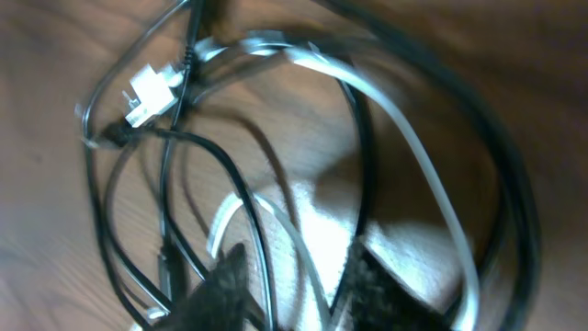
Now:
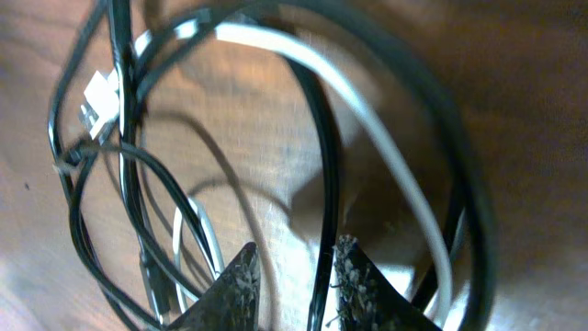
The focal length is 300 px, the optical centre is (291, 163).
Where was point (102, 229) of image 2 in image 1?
[118, 212]
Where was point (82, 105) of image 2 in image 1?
[124, 92]
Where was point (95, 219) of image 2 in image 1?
[112, 201]
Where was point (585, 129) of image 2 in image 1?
out of view
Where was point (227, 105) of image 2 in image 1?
[286, 120]
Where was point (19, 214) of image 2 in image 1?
[19, 184]
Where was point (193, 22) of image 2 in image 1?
[266, 42]
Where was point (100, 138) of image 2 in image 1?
[143, 126]
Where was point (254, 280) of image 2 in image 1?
on the gripper
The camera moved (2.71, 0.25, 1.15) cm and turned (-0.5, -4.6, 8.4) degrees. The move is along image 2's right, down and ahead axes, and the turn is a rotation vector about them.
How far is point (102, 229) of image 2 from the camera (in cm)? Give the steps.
Same point in image 1: (118, 212)
Lens distortion: small
Corrected for the turn = (118, 212) rotated by (0.5, 4.6, -8.4) degrees = (157, 229)
Shift in x = 157 - 102 = 55 px
Pixels from centre = 157 - 291 = -134 px
Depth = (focal length * move right - pixels from centre * move ahead) / shift = (300 * 2.71 - (-134) * 1.15) / 55 = (813 - (-154.1)) / 55 = 967.1 / 55 = 17.6 cm
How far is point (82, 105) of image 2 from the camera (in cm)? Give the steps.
Same point in image 1: (124, 92)
Lens distortion: small
Corrected for the turn = (124, 92) rotated by (0.5, 4.6, -8.4) degrees = (146, 115)
Shift in x = 146 - 82 = 64 px
Pixels from centre = 146 - 291 = -145 px
Depth = (focal length * move right - pixels from centre * move ahead) / shift = (300 * 2.71 - (-145) * 1.15) / 64 = (813 - (-166.75)) / 64 = 979.75 / 64 = 15.3 cm
